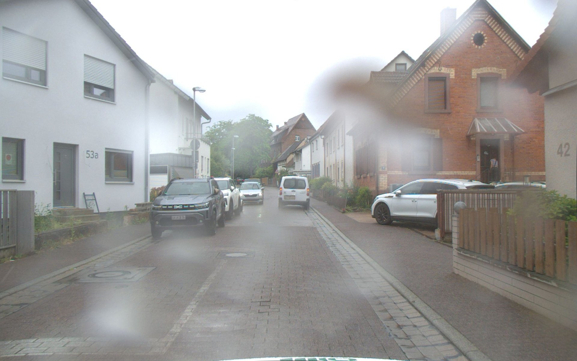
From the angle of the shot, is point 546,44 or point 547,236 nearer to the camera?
point 547,236

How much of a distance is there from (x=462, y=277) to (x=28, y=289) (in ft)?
21.5

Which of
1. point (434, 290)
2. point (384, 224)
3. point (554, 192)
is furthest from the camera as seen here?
point (384, 224)

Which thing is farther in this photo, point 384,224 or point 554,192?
point 384,224

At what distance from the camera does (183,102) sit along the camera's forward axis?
3701 cm

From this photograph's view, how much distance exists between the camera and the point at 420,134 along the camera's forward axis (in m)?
24.0

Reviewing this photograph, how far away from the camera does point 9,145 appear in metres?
14.6

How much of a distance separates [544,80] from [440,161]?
15722 millimetres

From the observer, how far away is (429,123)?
24.0 m

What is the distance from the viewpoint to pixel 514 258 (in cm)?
601

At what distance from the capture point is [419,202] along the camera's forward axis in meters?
15.7

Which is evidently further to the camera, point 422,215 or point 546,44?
point 422,215

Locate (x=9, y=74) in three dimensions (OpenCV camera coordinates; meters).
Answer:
(-8.38, -2.91, 14.35)

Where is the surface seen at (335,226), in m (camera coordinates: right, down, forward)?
(1.46, 1.63, 16.74)

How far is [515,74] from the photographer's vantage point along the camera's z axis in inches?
345

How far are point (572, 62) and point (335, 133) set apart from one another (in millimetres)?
36856

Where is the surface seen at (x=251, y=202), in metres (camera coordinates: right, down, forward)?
(-2.76, 1.60, 32.28)

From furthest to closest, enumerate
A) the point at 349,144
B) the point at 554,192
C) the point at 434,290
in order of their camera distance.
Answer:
the point at 349,144, the point at 554,192, the point at 434,290

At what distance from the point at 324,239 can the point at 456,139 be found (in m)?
13.4

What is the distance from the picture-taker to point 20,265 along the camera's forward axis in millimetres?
9510

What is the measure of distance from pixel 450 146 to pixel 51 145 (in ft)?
58.1

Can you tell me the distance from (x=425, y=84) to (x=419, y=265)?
16883 mm

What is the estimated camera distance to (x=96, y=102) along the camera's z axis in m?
17.6
